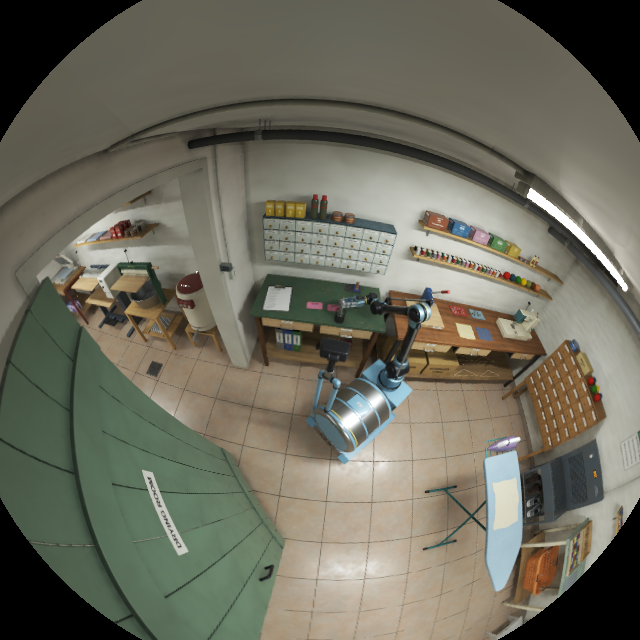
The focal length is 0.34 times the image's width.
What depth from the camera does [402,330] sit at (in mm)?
1721

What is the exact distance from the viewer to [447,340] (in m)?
1.69

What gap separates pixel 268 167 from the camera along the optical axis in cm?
134.8

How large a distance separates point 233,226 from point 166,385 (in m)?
1.89

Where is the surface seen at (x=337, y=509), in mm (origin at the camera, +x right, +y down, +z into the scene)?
(151, 1633, 1405)

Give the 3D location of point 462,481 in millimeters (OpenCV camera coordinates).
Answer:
(1483, 1680, 1517)

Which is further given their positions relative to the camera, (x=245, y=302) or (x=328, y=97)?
(x=245, y=302)

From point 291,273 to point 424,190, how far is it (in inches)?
55.04

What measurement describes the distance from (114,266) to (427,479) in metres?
4.26

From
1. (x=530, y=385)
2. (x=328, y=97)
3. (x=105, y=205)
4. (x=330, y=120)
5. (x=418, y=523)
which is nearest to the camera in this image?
(x=328, y=97)

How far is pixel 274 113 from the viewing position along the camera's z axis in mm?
499

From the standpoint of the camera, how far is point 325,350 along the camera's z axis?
3.362 ft

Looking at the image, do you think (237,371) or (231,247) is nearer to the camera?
(231,247)

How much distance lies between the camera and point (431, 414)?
2075 millimetres

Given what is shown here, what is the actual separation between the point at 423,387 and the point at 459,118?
2.59m

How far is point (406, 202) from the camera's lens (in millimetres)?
1447

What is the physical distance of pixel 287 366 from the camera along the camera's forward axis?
238.1 cm

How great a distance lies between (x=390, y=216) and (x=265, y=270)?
1.25m

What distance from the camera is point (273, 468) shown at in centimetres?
162.7

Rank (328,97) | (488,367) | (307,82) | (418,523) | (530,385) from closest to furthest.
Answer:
(307,82) → (328,97) → (418,523) → (530,385) → (488,367)

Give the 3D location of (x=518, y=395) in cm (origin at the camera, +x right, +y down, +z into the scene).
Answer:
(281.0, 106.9, 209.5)

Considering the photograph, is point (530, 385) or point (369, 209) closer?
point (369, 209)

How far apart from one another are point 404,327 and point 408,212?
94.2 cm
